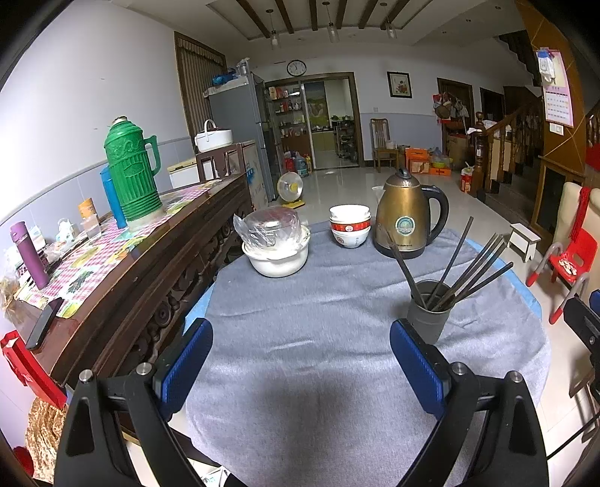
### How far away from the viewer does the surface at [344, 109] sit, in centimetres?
412cm

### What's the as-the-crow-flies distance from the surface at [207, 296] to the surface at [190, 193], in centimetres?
44cm

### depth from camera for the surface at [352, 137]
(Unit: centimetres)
447cm

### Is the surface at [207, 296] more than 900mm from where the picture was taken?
no

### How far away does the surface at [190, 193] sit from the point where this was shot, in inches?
31in

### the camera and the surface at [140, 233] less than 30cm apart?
no

